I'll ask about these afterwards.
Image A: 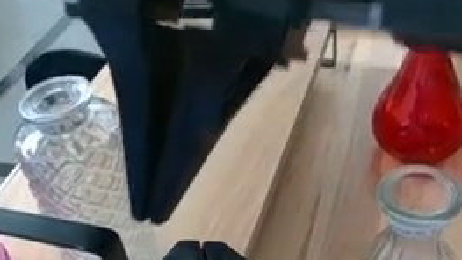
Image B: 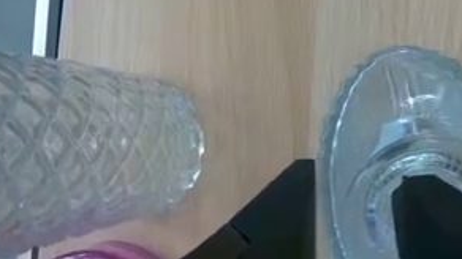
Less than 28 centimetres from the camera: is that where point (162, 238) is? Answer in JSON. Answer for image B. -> {"answer": true}
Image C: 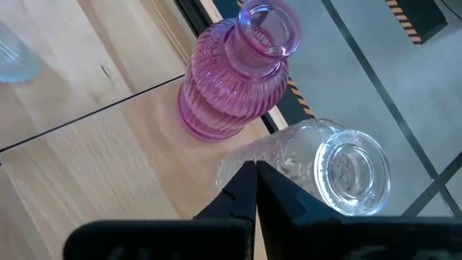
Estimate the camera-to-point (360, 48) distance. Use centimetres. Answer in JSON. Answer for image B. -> {"answer_cm": 17.9}
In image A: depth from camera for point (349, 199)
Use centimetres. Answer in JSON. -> {"answer_cm": 42.9}
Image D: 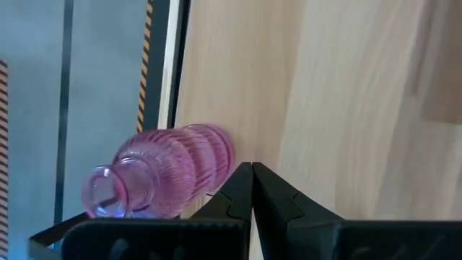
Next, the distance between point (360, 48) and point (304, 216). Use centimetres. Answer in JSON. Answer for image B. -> {"answer_cm": 11.5}
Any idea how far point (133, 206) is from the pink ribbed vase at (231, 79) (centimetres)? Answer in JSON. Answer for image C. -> {"answer_cm": 13.2}
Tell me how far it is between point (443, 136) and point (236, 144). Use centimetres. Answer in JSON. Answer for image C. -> {"answer_cm": 203.8}
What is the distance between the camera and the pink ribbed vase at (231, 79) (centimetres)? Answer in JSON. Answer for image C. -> {"answer_cm": 12.1}
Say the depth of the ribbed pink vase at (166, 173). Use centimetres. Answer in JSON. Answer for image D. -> {"answer_cm": 13.7}
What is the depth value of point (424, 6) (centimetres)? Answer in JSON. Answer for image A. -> {"answer_cm": 15.0}
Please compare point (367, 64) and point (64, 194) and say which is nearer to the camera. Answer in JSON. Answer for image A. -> {"answer": "point (64, 194)"}
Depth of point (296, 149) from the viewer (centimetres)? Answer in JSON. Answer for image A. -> {"answer_cm": 48.1}
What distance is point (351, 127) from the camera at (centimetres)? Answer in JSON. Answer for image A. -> {"answer_cm": 49.6}
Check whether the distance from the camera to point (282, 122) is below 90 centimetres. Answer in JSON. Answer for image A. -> {"answer": true}
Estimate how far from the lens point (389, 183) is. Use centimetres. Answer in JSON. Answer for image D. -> {"answer_cm": 22.9}
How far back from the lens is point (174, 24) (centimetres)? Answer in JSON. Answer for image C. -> {"answer_cm": 27.2}
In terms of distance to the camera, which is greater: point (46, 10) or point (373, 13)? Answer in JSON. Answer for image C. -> {"answer": "point (373, 13)"}
